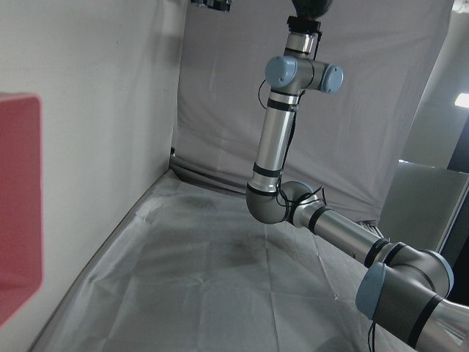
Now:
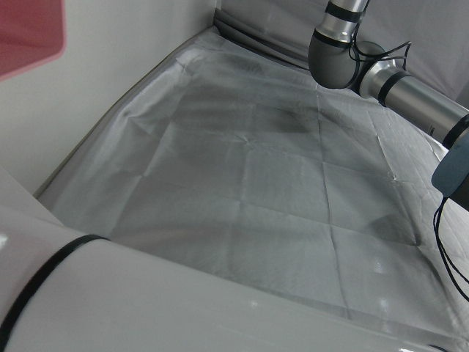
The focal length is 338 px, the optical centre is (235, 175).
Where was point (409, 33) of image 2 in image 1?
[330, 161]
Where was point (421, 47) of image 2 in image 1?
[343, 170]
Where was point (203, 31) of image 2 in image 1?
[160, 178]
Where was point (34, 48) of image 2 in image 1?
[21, 289]
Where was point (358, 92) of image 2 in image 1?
[293, 223]
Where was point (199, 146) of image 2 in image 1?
[159, 296]
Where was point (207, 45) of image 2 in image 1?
[164, 191]
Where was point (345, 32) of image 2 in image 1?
[271, 185]
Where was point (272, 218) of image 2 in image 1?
out of view
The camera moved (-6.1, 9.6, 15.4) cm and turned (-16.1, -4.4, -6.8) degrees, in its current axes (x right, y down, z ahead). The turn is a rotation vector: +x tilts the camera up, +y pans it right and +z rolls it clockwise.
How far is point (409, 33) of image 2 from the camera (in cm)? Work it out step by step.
Same point in image 1: (330, 161)
Lens distortion: small
Without the rotation = (330, 161) rotated by (16.1, 4.4, 6.8) degrees = (371, 75)
Disparity in y = 75 - 33 = 42 px
Pixels from centre = 75 - 175 = -100 px
Depth = (focal length * move down - pixels from centre * move ahead) / disparity = (338 * 9.6 - (-100) * 15.4) / 42 = (3244.8 - (-1540)) / 42 = 4784.8 / 42 = 113.9 cm
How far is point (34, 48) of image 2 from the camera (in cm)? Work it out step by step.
Same point in image 1: (21, 289)
Lens distortion: small
Without the rotation = (21, 289) rotated by (16.1, 4.4, 6.8) degrees = (58, 165)
Disparity in y = 165 - 48 = 117 px
Pixels from centre = 165 - 175 = -10 px
Depth = (focal length * move down - pixels from centre * move ahead) / disparity = (338 * 9.6 - (-10) * 15.4) / 117 = (3244.8 - (-154)) / 117 = 3398.8 / 117 = 29.0 cm
